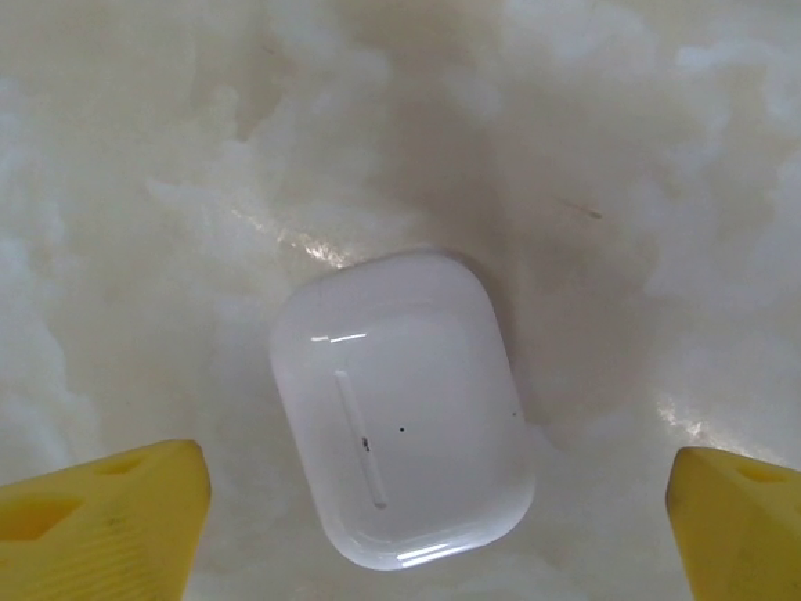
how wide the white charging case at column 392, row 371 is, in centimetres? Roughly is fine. About 4 cm
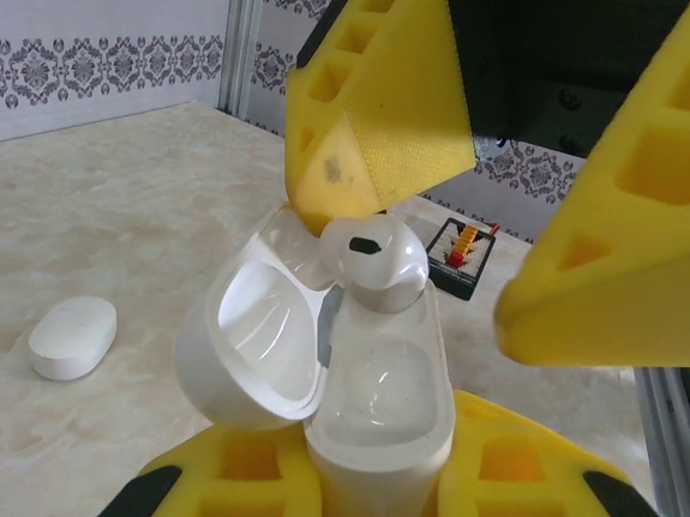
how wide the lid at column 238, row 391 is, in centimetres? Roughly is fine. About 2 cm
